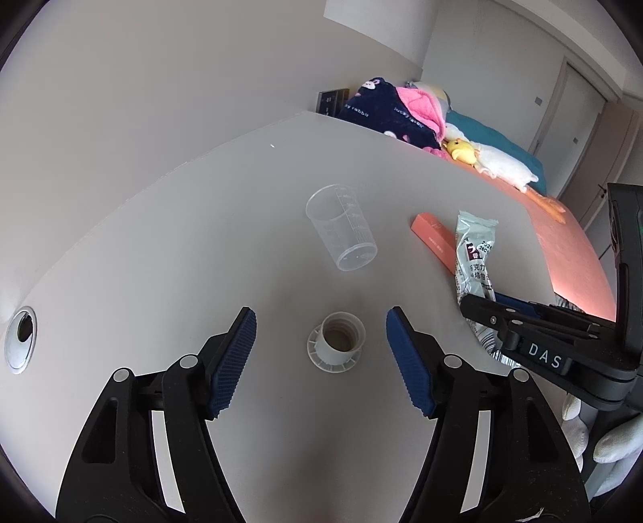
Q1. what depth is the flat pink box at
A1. about 209 mm

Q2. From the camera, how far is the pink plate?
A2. no pink plate visible

